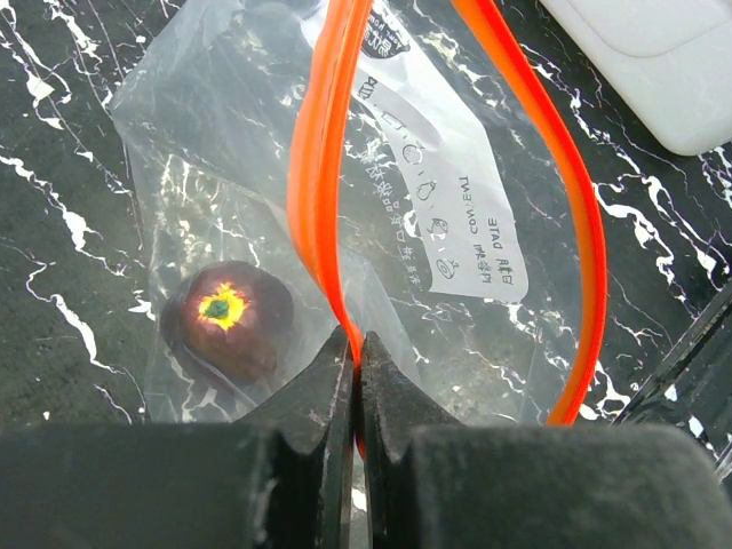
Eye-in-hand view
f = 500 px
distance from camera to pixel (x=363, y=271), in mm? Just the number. 347
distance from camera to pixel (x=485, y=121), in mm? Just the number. 400
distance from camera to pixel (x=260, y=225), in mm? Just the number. 334
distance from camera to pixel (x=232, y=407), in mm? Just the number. 306
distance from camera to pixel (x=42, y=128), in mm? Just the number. 334
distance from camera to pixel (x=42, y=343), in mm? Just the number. 298
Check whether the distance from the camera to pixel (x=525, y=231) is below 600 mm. yep
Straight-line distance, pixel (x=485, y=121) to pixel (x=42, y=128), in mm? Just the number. 324
